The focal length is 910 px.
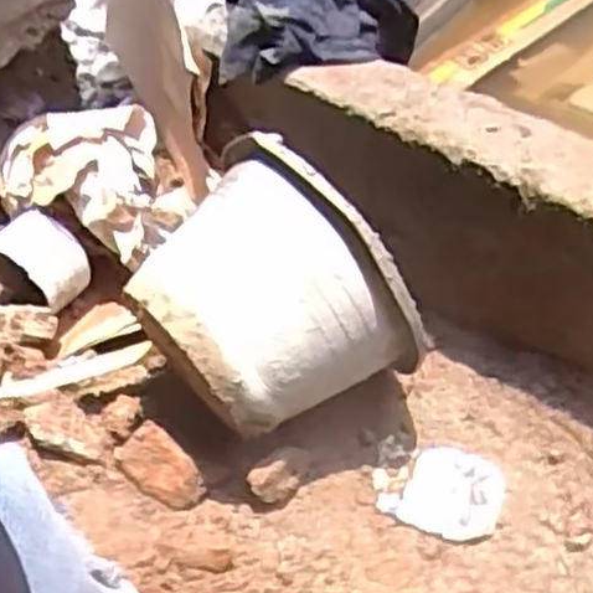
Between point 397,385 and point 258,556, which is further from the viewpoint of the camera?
point 397,385

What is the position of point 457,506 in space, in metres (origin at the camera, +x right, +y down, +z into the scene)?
(0.127, 0.166, 0.723)

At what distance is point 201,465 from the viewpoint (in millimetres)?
732

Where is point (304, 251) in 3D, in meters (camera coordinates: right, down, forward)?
(0.006, -0.032, 0.648)

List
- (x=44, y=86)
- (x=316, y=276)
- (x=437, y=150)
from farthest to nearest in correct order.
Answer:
(x=44, y=86) > (x=437, y=150) > (x=316, y=276)

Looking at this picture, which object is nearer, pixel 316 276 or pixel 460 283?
pixel 316 276

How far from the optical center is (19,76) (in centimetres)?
93.1

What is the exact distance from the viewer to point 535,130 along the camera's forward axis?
2.367 ft

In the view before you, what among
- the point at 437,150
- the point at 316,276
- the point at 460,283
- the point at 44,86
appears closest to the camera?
the point at 316,276

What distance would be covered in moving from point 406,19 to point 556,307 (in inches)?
11.54

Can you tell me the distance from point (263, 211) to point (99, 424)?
23.5 centimetres

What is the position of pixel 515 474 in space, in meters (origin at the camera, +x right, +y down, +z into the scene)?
(0.176, 0.143, 0.738)

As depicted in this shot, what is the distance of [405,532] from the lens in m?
0.720

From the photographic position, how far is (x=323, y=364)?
0.670 m

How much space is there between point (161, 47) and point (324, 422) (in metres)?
0.423

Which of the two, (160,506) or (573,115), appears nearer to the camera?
(160,506)

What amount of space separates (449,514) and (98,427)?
295 mm

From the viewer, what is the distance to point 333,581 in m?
0.684

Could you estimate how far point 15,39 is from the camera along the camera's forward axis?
885 millimetres

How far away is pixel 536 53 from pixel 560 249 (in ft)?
1.374

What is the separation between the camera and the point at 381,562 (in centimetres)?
70.1

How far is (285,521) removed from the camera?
708 millimetres

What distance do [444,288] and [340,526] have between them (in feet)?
0.744
